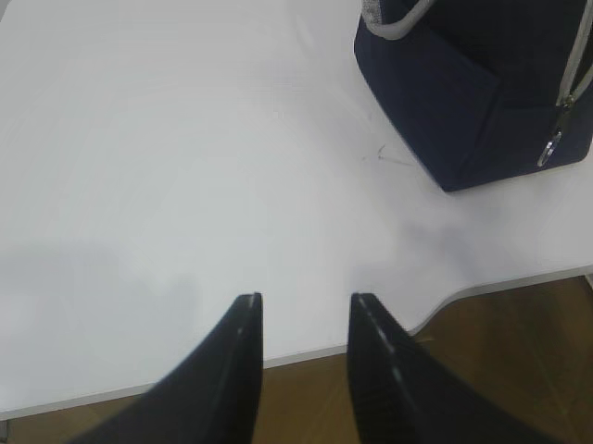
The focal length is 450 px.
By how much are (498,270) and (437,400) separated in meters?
0.321

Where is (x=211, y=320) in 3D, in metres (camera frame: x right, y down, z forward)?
(-0.065, 0.087, 0.352)

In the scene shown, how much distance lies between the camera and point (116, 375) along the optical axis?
33.2cm

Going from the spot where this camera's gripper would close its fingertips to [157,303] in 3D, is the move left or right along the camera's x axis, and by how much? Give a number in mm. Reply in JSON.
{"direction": "left", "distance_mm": 113}

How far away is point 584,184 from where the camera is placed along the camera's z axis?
40.4cm

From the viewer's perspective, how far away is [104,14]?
24.42 inches

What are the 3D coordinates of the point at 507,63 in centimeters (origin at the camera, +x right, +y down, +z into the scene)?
(13.9, -9.5, 30.3)

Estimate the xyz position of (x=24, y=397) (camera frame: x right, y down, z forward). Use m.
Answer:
(-0.193, 0.135, 0.327)

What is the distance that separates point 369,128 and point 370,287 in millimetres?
177

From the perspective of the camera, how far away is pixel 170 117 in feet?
1.615

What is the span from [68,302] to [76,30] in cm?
40.1

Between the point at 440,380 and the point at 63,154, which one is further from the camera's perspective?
the point at 63,154

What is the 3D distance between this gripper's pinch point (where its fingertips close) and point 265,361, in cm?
22.9

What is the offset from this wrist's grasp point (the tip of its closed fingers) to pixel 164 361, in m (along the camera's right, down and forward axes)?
(-0.099, 0.078, 0.216)

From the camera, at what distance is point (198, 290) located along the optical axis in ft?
1.207

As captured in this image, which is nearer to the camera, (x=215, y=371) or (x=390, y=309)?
(x=215, y=371)

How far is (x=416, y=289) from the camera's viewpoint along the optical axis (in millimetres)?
356

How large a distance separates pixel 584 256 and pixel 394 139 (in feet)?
0.623

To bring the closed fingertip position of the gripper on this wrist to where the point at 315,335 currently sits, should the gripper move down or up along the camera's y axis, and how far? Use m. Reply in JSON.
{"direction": "down", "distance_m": 0.060}

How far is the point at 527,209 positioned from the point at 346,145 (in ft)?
0.562

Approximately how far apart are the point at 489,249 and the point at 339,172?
5.77 inches

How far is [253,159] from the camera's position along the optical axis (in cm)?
44.8

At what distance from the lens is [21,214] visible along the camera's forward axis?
0.426 m

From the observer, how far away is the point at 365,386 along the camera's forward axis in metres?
0.096

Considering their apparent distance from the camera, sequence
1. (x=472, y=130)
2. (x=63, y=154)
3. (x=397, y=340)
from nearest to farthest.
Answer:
1. (x=397, y=340)
2. (x=472, y=130)
3. (x=63, y=154)

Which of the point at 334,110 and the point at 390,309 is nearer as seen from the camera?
the point at 390,309

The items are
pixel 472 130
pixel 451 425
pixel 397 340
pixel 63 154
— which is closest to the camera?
pixel 451 425
